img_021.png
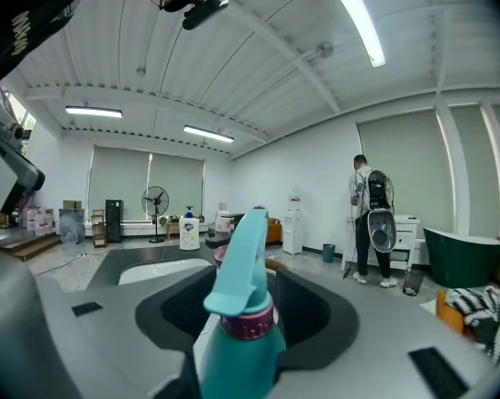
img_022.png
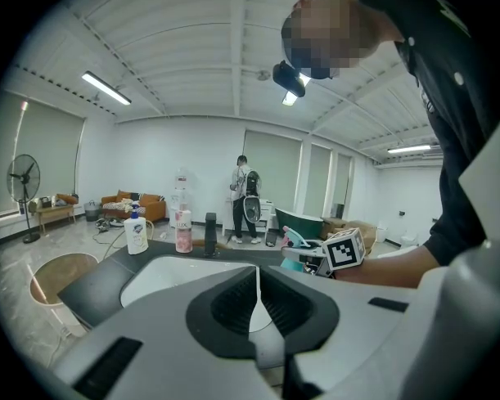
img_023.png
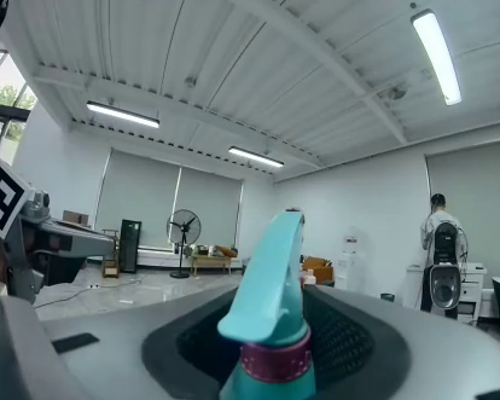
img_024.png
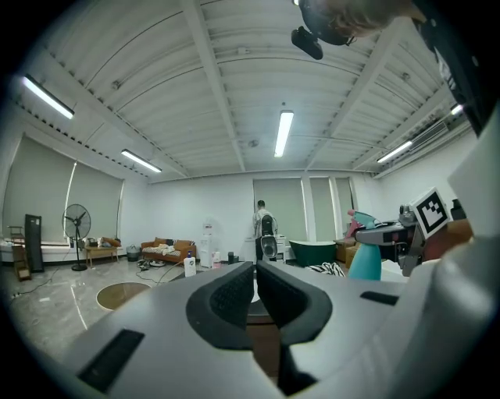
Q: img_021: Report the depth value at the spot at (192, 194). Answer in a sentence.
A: Relative to the camera, the spot at (192, 194) sits at a depth of 4.21m.
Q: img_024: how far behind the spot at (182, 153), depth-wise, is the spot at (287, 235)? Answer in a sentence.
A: From the viewpoint, the spot at (287, 235) is farther than the spot at (182, 153) by approximately 0.65m.
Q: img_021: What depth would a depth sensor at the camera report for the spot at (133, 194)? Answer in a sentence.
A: Along the camera's viewing axis, the spot at (133, 194) is 3.16m out.
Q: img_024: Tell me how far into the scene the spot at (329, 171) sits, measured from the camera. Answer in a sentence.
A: The range from the camera to the spot at (329, 171) is 3.40m.
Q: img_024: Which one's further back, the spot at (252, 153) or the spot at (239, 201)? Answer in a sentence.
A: Out of the spot at (252, 153) and the spot at (239, 201), the one further from the camera is the spot at (239, 201).
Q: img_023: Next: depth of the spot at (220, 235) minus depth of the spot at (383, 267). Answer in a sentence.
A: Along the optical axis, the spot at (220, 235) is offset behind the spot at (383, 267) by 2.35m.
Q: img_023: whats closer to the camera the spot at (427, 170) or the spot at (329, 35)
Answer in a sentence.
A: Between the spot at (427, 170) and the spot at (329, 35), the lens is nearest to the spot at (329, 35).
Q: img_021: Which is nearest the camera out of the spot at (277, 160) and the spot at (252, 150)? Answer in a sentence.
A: For the spot at (277, 160) versus the spot at (252, 150), closer to the camera is the spot at (277, 160).
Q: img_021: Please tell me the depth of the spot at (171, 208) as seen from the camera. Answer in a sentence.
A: Relative to the camera, the spot at (171, 208) sits at a depth of 3.80m.
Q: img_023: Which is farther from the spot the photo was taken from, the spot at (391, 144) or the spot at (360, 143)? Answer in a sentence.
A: For the spot at (391, 144) versus the spot at (360, 143), the deeper object is the spot at (360, 143).
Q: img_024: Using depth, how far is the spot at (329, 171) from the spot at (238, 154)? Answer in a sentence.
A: A straight line from the spot at (329, 171) to the spot at (238, 154) would be 3.01m long.
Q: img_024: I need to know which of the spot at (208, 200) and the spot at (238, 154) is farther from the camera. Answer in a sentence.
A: Out of the spot at (208, 200) and the spot at (238, 154), the one further from the camera is the spot at (208, 200).
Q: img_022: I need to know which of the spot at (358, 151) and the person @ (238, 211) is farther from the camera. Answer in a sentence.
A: Looking at the spot at (358, 151) and the person @ (238, 211), the one further back is the spot at (358, 151).
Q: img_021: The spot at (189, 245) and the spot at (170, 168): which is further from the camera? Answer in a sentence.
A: Between the spot at (189, 245) and the spot at (170, 168), the greater distance from the camera belongs to the spot at (170, 168).
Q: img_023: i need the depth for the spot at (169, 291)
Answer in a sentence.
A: The spot at (169, 291) lies at roughly 2.69m from the camera.
